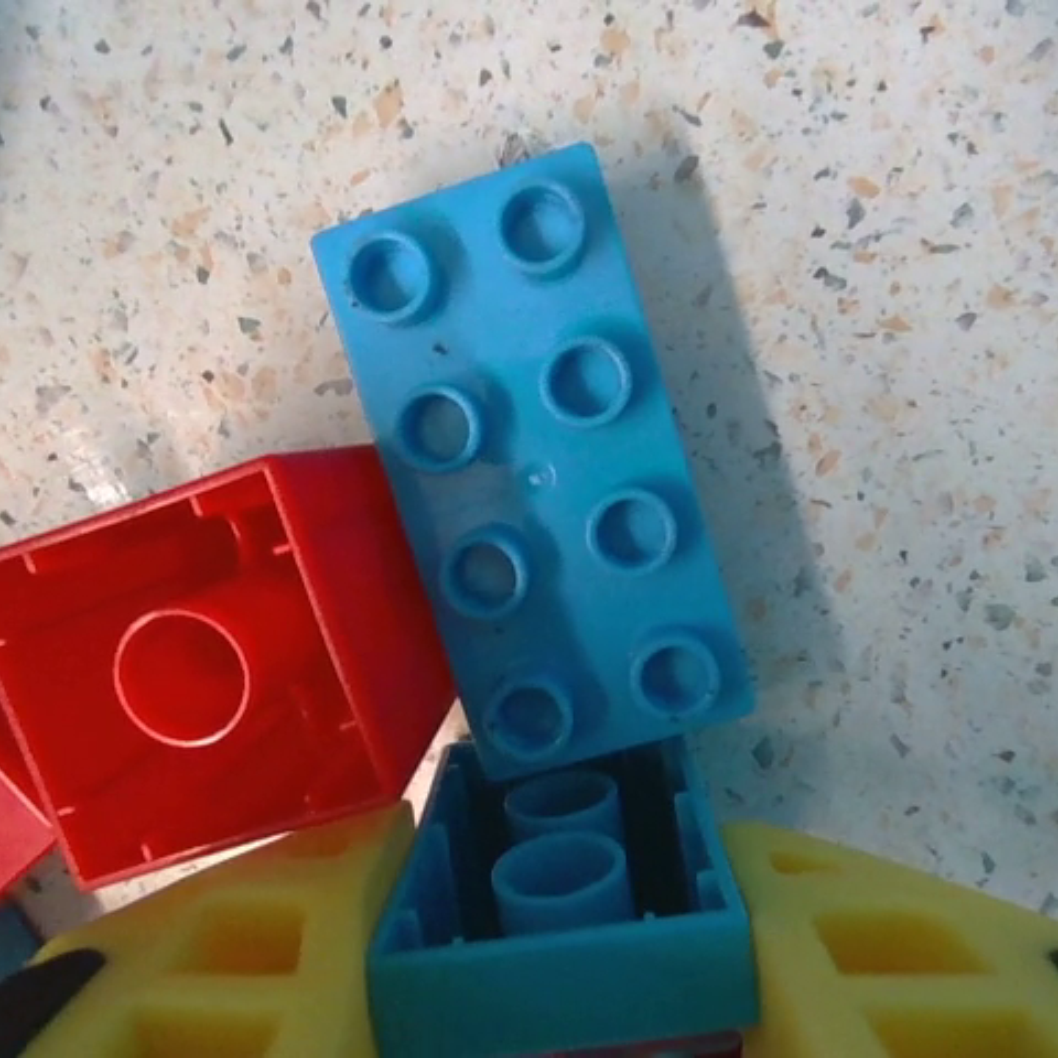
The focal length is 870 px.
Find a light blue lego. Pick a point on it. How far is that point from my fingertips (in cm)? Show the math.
Where the fingertips would meet: at (571, 858), depth ≈ 9.3 cm
Light blue lego: at (483, 298), depth ≈ 9.0 cm
Forward = object depth − fingertip depth = 9.0 − 9.3 = -0.3 cm
Right of the fingertips ≈ -0.9 cm
Down from the fingertips ≈ -6.0 cm
Straight-line distance = √(forward² + right² + down²) = √((-0.3)² + (-0.9)² + (-6.0)²) = 6.1 cm
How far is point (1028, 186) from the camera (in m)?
0.103
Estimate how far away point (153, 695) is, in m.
0.077
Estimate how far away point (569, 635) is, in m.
0.094
